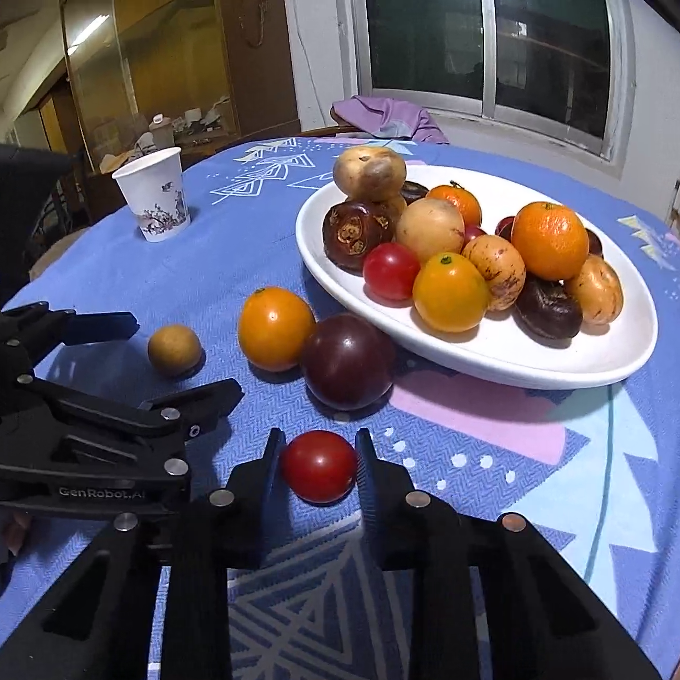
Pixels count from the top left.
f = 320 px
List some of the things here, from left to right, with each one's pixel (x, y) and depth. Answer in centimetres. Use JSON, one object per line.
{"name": "white paper cup", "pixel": [151, 184], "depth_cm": 23.4}
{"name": "yellow orange tomato", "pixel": [275, 324], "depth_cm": 13.8}
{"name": "dark brown chestnut", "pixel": [347, 363], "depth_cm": 12.0}
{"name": "dark brown chestnut", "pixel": [351, 229], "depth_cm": 17.3}
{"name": "small potato", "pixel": [372, 173], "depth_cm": 16.2}
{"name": "purple cloth", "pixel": [382, 117], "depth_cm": 82.7}
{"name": "small potato", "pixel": [396, 204], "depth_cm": 18.8}
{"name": "dark brown chestnut", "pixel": [411, 191], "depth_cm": 23.0}
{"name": "yellow orange tomato", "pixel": [450, 294], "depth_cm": 13.4}
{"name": "small potato", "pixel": [498, 261], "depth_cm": 13.6}
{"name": "white oval plate", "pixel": [499, 351], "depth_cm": 14.6}
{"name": "dark brown chestnut", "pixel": [544, 307], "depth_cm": 13.6}

